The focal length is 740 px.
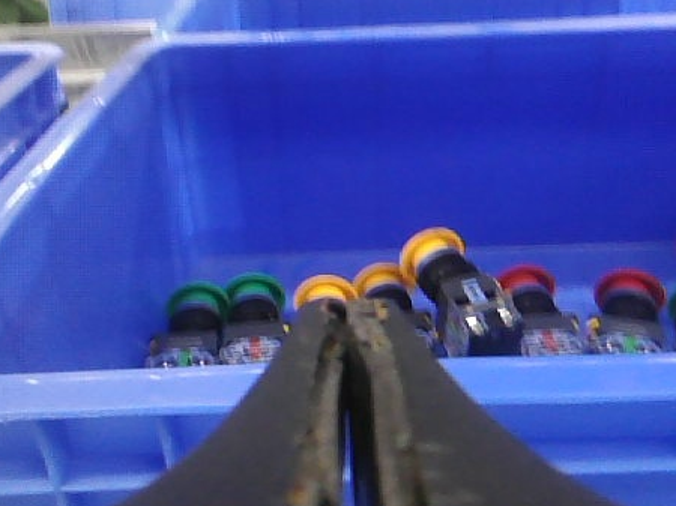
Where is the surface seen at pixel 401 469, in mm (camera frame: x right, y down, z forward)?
(6, 21, 74)

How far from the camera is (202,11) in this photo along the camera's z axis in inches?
23.26

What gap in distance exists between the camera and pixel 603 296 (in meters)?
0.443

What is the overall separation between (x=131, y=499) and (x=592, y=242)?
498 mm

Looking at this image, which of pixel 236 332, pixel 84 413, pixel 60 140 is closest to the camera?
pixel 84 413

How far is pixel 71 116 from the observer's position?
0.340m

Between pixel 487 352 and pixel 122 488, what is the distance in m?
0.222

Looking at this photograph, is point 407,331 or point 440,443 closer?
point 440,443

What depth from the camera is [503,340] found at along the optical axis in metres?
0.372

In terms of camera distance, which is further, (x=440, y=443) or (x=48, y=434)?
(x=48, y=434)

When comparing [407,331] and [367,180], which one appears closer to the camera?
[407,331]

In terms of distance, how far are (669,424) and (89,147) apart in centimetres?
25.8

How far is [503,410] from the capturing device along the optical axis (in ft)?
0.594

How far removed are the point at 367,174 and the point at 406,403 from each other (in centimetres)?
41.2

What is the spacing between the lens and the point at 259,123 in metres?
0.475

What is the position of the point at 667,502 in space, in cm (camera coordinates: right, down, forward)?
(8.7, 6.5, 20.3)

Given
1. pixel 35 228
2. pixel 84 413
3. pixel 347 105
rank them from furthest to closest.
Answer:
pixel 347 105
pixel 35 228
pixel 84 413

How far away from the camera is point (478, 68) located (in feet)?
1.480

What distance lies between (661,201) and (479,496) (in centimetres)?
48.9

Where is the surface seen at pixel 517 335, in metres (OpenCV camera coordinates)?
(0.090, 0.041, 0.376)

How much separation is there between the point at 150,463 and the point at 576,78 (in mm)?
367

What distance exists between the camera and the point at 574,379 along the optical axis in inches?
6.88

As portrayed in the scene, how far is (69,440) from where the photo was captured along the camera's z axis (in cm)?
18.5
